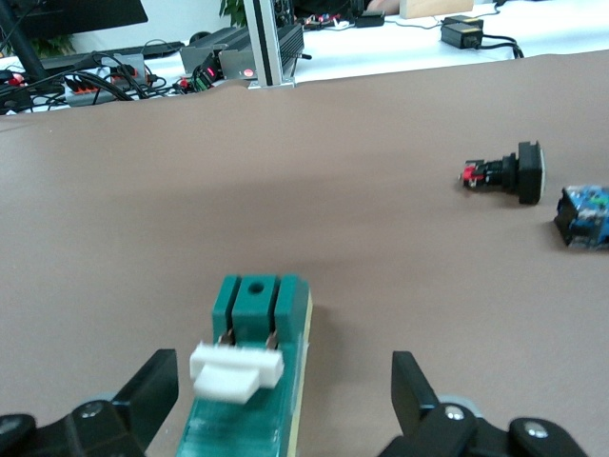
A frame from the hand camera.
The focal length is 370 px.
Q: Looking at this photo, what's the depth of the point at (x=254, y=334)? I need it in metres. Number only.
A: 0.183
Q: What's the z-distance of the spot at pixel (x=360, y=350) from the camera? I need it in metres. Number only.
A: 0.211
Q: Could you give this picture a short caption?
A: Gripper above electrical parts on a brown surface
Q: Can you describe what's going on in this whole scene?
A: Two black gripper fingers reach in from the bottom over a brown surface, with a green component carrying a white part between them. A black part with a red end and a blue device sit off to the right. Behind them is a white table cluttered with cables and electronic equipment.
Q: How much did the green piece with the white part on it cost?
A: The photo can't tell me that.
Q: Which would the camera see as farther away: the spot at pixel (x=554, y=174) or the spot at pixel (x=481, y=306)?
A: spot at pixel (x=554, y=174)
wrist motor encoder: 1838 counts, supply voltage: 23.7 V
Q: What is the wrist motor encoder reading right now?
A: 1838 counts
